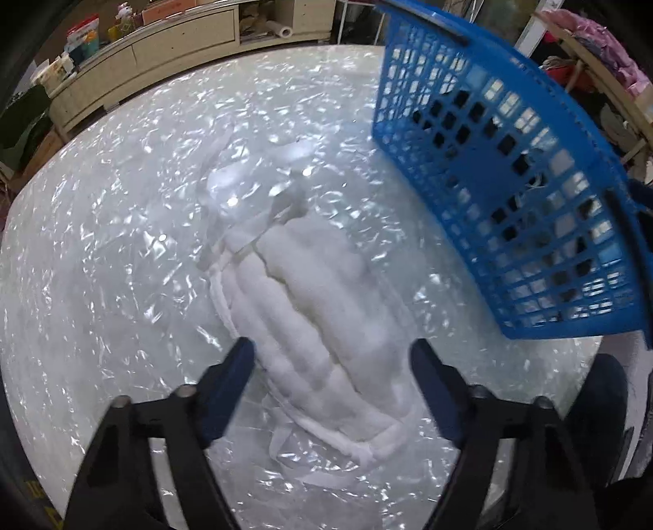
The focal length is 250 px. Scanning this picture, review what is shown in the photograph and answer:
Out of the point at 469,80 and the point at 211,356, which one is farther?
the point at 211,356

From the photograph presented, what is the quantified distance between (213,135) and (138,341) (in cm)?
17.9

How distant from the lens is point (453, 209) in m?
0.150

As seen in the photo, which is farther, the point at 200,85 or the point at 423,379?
the point at 200,85

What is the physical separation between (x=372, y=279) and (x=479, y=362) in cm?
10.1

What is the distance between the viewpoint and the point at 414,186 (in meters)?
0.181

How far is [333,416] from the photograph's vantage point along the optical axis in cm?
11.6

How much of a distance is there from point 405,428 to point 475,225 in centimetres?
12.8

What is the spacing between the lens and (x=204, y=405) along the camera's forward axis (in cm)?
6.4

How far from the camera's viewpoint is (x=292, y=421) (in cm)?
12.3

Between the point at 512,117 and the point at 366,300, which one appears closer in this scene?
the point at 512,117

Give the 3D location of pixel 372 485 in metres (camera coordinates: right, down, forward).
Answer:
(0.027, 0.134, 0.114)

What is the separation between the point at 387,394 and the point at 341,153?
17.8cm

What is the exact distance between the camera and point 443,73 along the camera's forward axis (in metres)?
0.086

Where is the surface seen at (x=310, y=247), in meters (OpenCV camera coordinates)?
(-0.011, -0.015, 0.142)

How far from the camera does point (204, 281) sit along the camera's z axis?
0.466 ft

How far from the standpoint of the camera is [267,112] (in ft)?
0.652
